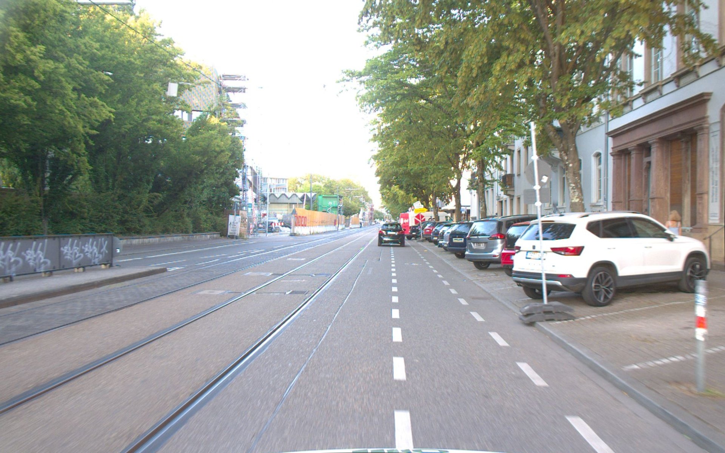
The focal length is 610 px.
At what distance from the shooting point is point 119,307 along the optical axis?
10.2 m

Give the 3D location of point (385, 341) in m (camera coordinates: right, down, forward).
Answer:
(0.21, 1.43, 7.65)

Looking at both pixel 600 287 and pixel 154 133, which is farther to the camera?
pixel 154 133

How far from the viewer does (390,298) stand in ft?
39.5

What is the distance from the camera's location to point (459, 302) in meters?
11.6

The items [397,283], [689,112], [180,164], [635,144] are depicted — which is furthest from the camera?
[180,164]

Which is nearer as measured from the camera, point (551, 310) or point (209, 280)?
point (551, 310)

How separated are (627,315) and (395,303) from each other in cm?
395

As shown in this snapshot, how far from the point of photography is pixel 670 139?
20.2 metres

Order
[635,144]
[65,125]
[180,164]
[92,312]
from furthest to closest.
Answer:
1. [180,164]
2. [65,125]
3. [635,144]
4. [92,312]

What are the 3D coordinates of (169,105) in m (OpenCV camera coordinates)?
(-12.15, -6.84, 37.18)

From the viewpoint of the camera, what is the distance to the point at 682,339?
24.6 feet

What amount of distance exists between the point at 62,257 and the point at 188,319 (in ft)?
26.4

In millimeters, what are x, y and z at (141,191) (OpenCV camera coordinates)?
(-15424, -2055, 41375)

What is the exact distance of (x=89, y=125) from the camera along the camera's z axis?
2761cm

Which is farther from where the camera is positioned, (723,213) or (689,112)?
(689,112)

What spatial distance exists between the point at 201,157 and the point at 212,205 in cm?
1594

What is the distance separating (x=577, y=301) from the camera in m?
11.2

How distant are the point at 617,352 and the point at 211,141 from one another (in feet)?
119

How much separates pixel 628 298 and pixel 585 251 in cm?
130

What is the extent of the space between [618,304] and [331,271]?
9.03m

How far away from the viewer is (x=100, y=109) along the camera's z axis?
25.1m

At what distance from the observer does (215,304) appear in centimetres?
1059
